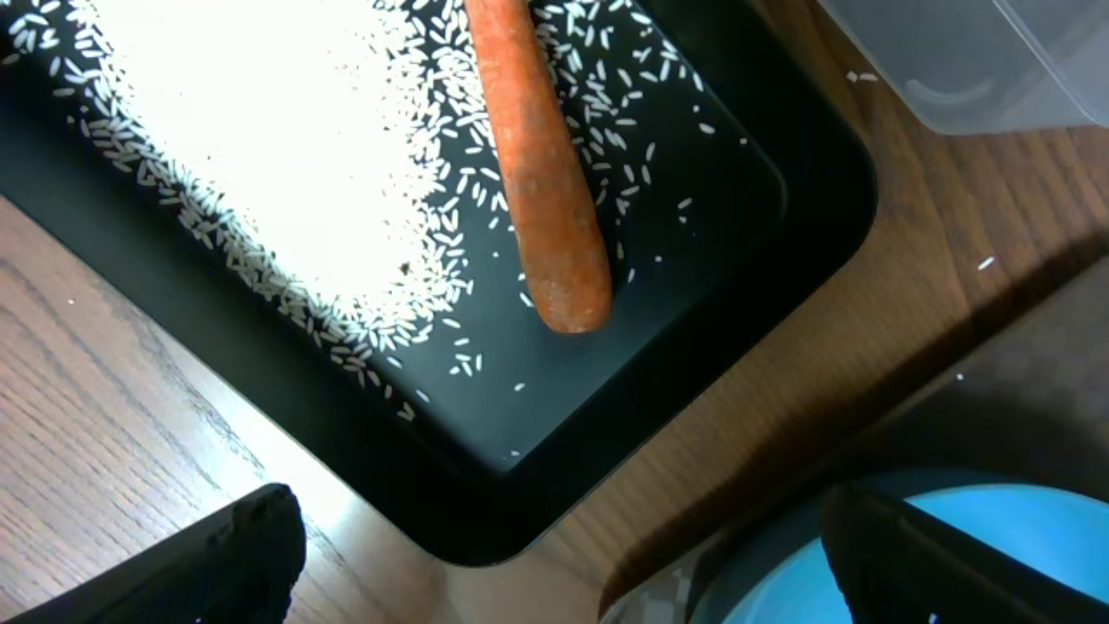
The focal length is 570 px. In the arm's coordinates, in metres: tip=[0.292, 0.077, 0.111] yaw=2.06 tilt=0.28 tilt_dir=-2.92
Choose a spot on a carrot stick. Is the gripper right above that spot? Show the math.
Carrot stick: pixel (551, 210)
Where the gripper would land: (532, 343)
Offset right in the image ≈ 0.005 m
Offset up in the image ≈ 0.050 m
Image right, in the arm's axes = (cos(yaw), sin(yaw)) = (cos(2.06), sin(2.06)) = (-0.470, 0.883)
Image up, in the arm's axes = (-sin(yaw), cos(yaw)) = (-0.883, -0.470)
Move = offset right × image right + offset up × image up = 0.005 × (-0.470, 0.883) + 0.050 × (-0.883, -0.470) = (-0.046, -0.019) m
Goal = tip + move = (0.292, 0.077) + (-0.046, -0.019) = (0.246, 0.058) m
Length of the move = √((-0.046)² + (-0.019)²) = 0.050 m
Lined up (within 0.02 m)? 0.050 ≥ 0.02, so no
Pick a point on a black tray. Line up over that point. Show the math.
Black tray: pixel (425, 470)
Where the gripper would land: (532, 343)
Offset right in the image ≈ -0.041 m
Offset up in the image ≈ -0.047 m
Image right, in the arm's axes = (cos(yaw), sin(yaw)) = (cos(2.06), sin(2.06)) = (-0.470, 0.883)
Image up, in the arm's axes = (-sin(yaw), cos(yaw)) = (-0.883, -0.470)
Move = offset right × image right + offset up × image up = -0.041 × (-0.470, 0.883) + (-0.047) × (-0.883, -0.470) = (0.061, -0.014) m
Goal = tip + move = (0.292, 0.077) + (0.061, -0.014) = (0.353, 0.063) m
Length of the move = √(0.061² + (-0.014)²) = 0.063 m
Already lined up (within 0.02 m)? 0.063 ≥ 0.02, so no
